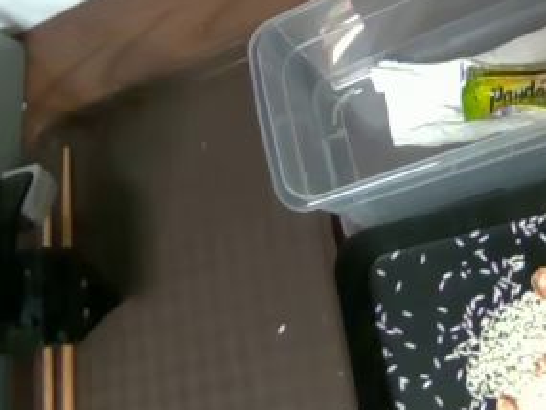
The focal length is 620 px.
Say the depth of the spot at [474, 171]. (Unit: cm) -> 35.9 centimetres
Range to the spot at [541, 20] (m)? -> 0.407 metres
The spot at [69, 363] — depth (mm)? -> 519 millimetres
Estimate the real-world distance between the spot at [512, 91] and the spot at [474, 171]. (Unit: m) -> 0.071 metres
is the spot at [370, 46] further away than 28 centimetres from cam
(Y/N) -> Y
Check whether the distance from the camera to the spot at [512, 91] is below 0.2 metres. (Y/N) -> N
